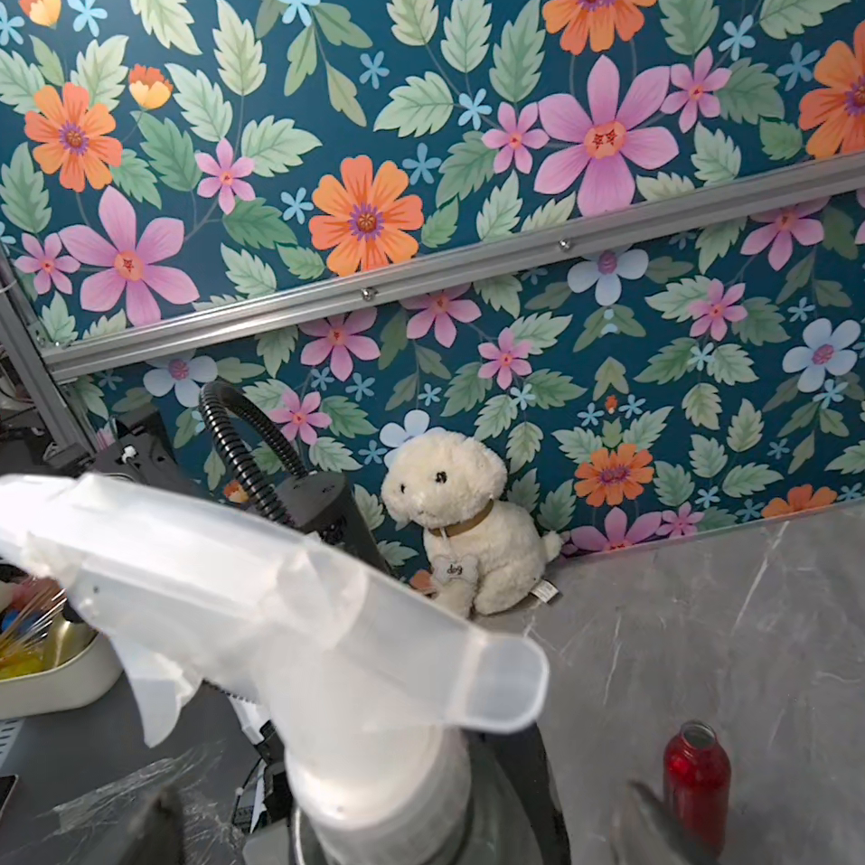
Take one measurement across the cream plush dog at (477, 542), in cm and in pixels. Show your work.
True size ≈ 22.7 cm
Opposite edges: (404, 444), (521, 600)
Size in the image = √((521 - 404)² + (600 - 444)²) = 195 px
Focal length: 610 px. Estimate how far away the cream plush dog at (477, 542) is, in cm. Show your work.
Depth = focal length × true size / size in the image = 610 × 22.7 / 195 = 71.0 cm
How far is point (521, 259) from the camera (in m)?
0.640
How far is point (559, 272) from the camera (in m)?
0.673
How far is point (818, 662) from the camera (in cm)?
61.5
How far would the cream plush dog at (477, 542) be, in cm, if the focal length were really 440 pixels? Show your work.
Depth = focal length × true size / size in the image = 440 × 22.7 / 195 = 51.2 cm
